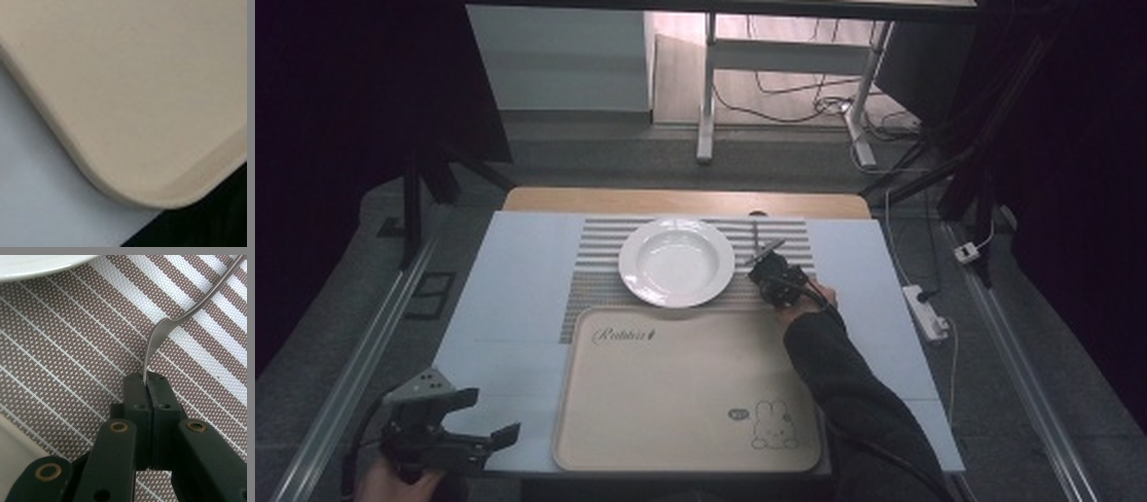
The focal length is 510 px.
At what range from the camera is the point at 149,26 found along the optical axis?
24.4 cm

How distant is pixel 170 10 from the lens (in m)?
0.255

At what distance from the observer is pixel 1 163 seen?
18.6 centimetres

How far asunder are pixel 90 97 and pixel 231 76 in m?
0.075

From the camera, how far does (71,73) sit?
0.214 meters

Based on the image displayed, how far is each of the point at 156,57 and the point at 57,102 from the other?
5.6 centimetres

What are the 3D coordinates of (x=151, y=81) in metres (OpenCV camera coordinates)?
(0.011, -0.018, 0.232)

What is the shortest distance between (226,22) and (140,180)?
4.01 inches

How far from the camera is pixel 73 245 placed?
188 mm

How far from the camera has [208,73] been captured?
0.818 ft

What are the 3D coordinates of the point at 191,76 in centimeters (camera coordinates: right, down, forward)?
(2.8, -2.1, 24.4)

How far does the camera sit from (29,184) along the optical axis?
0.618 ft

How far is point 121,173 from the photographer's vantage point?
207mm

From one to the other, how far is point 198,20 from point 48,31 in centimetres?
8.0

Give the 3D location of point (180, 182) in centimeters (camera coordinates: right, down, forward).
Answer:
(2.1, 2.3, 21.6)

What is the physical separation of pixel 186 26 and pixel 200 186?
0.082 m

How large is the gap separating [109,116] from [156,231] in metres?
0.065

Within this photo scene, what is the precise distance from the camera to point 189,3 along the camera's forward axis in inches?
10.33
